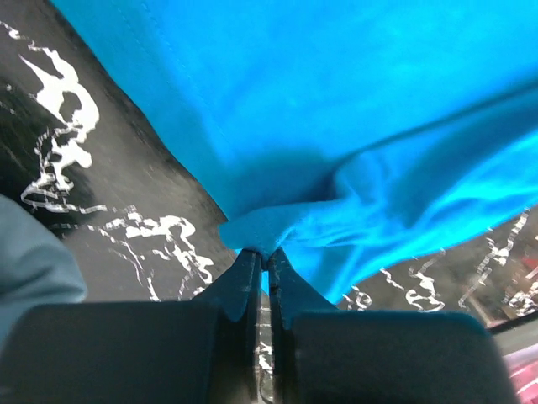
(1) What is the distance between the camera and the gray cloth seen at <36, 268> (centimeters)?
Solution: 12.7
